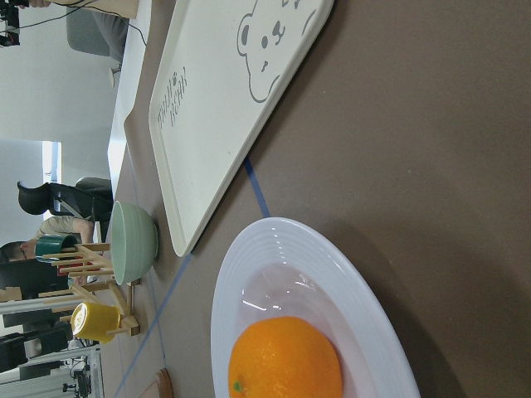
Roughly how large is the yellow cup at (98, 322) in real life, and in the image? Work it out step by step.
Real size ~ 9.1 cm
Opposite edges: (71, 318), (118, 326)
Size in pixels = sqrt((118 - 71)**2 + (326 - 318)**2) = 48 px
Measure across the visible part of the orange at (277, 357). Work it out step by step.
Real size ~ 6.5 cm
Opposite edges: (231, 357), (337, 357)
Size in pixels = 337 - 231 = 106 px
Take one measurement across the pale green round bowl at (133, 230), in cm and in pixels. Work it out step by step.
Real size ~ 11.5 cm
Opposite edges: (134, 205), (134, 279)
Size in pixels = 279 - 205 = 74 px
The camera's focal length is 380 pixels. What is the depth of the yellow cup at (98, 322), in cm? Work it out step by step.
Depth = focal length * real size / size in pixels = 380 * 9.1 / 48 = 72.0 cm
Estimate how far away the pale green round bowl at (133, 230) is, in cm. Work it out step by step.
Depth = focal length * real size / size in pixels = 380 * 11.5 / 74 = 59.1 cm
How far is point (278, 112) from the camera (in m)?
0.299
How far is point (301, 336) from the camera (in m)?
0.223
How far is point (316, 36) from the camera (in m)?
0.249
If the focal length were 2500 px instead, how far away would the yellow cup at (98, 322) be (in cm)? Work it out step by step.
Depth = focal length * real size / size in pixels = 2500 * 9.1 / 48 = 474.0 cm
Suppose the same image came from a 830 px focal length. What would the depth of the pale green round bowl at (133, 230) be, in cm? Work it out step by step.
Depth = focal length * real size / size in pixels = 830 * 11.5 / 74 = 129.0 cm
